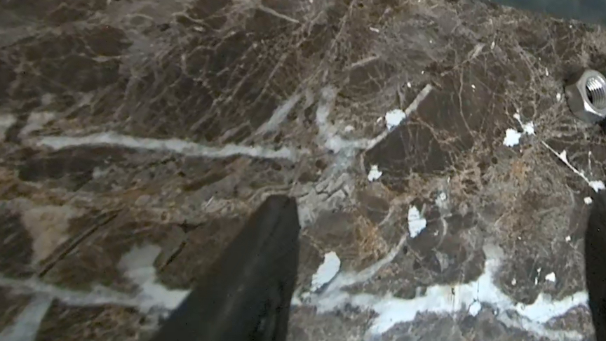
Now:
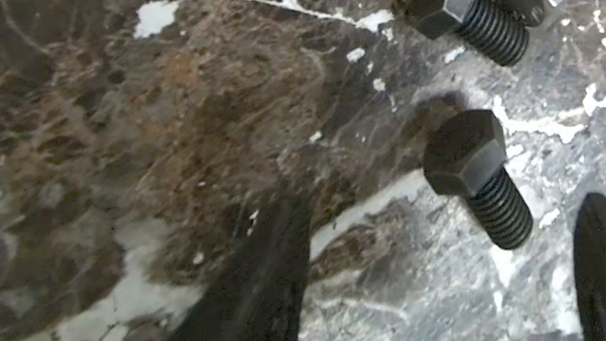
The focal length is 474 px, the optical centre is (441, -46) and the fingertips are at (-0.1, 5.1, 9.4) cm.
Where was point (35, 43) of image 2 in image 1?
[468, 127]
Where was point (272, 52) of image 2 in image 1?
[554, 179]
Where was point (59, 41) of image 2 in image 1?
[476, 131]
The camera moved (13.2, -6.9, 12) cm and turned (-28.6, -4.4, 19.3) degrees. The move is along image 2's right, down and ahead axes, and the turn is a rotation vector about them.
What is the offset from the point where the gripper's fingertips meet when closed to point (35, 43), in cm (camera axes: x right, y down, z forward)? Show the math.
In image 1: (468, 127)
Lens distortion: small
Without the rotation = (468, 127) rotated by (28.6, 4.4, -19.3) degrees = (517, -137)
Shift in x = 517 − 35 = 482 px
Pixels from centre = 517 − 441 = 76 px
Depth = (focal length × move right − pixels from centre × move ahead) / shift = (474 × 13.2 − 76 × 12) / 482 = (6256.8 − 912) / 482 = 5344.8 / 482 = 11.1 cm
Right of the camera ≈ -9.5 cm
Down from the camera ≈ 1.9 cm
From the fingertips = (right, down, depth) − fingertips = (-9.5, 1.9, 11.1) − (-0.1, 5.1, 9.4) = (-9.4, -3.2, 1.7) cm
If I closed now, would that point be between the fingertips? no
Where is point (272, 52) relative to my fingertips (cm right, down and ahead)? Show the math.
In image 1: (554, 179)
Lens distortion: small
Without the rotation = (554, 179) rotated by (28.6, 4.4, -19.3) degrees = (609, -118)
Shift in x = 609 − 272 = 337 px
Pixels from centre = 609 − 441 = 168 px
Depth = (focal length × move right − pixels from centre × move ahead) / shift = (474 × 13.2 − 168 × 12) / 337 = (6256.8 − 2016) / 337 = 4240.8 / 337 = 12.6 cm
Right of the camera ≈ -4.5 cm
Down from the camera ≈ 2.4 cm
From the fingertips = (right, down, depth) − fingertips = (-4.5, 2.4, 12.6) − (-0.1, 5.1, 9.4) = (-4.4, -2.7, 3.2) cm
If I closed now, would that point be between the fingertips? no
